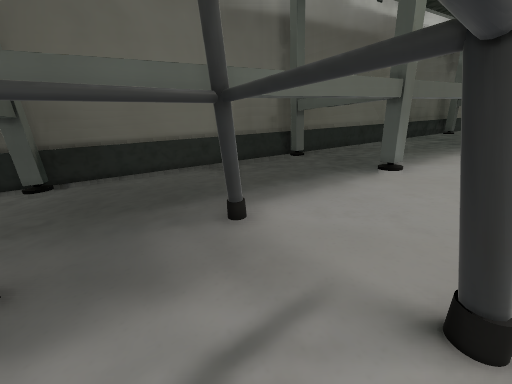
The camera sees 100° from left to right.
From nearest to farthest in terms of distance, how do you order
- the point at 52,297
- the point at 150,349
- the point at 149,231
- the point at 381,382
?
the point at 381,382
the point at 150,349
the point at 52,297
the point at 149,231

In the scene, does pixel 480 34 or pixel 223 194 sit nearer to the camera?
pixel 480 34

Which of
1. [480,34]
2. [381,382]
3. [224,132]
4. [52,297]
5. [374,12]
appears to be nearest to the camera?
[480,34]

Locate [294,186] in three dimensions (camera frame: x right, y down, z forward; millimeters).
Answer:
(86, -12, 480)

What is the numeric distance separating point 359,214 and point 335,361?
0.759 ft

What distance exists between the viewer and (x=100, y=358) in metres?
0.14

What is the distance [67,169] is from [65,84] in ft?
1.97

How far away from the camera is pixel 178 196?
0.46 meters

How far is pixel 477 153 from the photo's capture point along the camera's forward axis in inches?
3.88

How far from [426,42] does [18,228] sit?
0.53m

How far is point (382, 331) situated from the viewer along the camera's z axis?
0.473 feet

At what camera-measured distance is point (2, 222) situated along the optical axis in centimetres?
36.8

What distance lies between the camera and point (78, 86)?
0.582 feet

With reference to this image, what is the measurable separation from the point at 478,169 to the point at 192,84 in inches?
12.15

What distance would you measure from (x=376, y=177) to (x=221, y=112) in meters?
0.42

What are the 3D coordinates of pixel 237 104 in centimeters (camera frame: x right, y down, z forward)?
(-7.1, -33.6, 82.8)

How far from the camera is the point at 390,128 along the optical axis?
55.4 centimetres

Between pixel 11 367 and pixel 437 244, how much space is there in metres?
0.37

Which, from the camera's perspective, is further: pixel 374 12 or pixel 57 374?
pixel 374 12

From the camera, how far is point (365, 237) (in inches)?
10.19

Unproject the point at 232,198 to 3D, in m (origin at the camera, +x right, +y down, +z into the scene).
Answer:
(-0.034, 0.010, 0.316)

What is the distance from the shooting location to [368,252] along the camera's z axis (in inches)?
9.04
